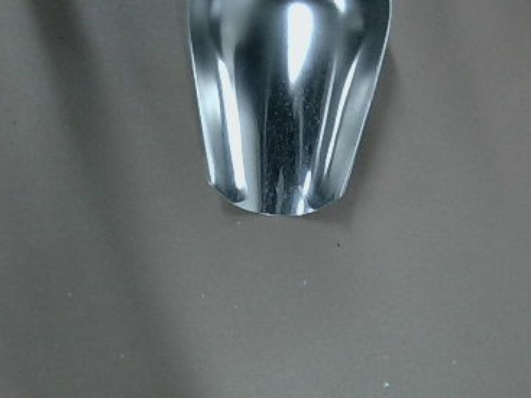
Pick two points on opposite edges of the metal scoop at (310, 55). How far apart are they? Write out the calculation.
Actual size ≈ 9.2 cm
Edges: (193, 55), (382, 55)
Size in pixels = 382 - 193 = 189 px
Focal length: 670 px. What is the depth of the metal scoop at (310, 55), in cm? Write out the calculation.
Depth = focal length × actual size / size in pixels = 670 × 9.2 / 189 = 32.6 cm
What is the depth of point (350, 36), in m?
0.326
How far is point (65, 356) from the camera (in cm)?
36.2
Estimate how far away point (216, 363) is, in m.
0.362
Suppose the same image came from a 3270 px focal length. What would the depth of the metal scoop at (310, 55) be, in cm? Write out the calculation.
Depth = focal length × actual size / size in pixels = 3270 × 9.2 / 189 = 159.2 cm
